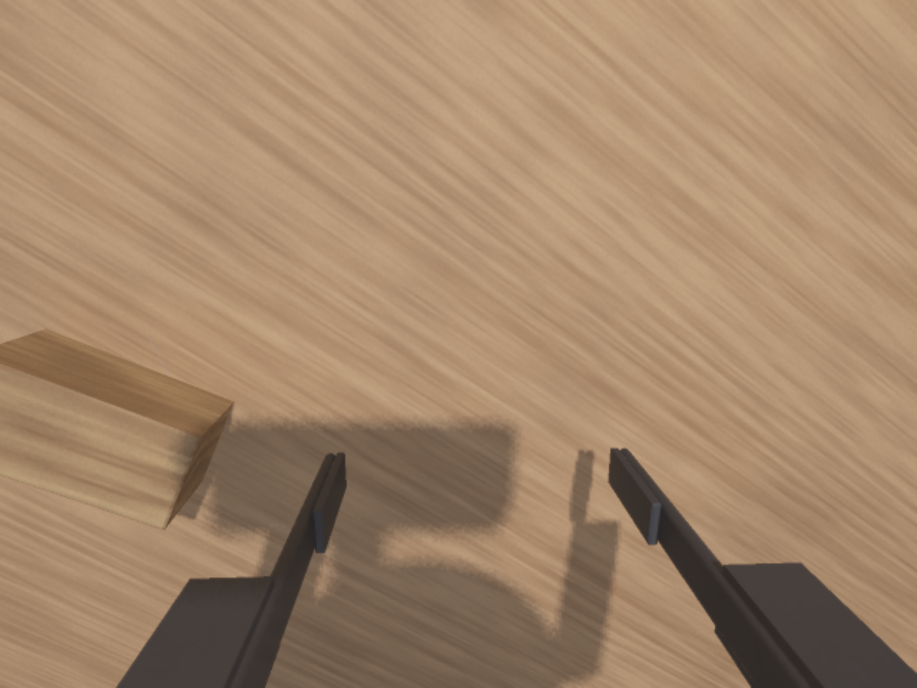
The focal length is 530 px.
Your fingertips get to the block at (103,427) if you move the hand 0.087 metres left, 0.015 metres up and 0.006 metres back.
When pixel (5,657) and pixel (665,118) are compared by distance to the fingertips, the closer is pixel (665,118).
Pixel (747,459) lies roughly 0.091 metres from the fingertips.
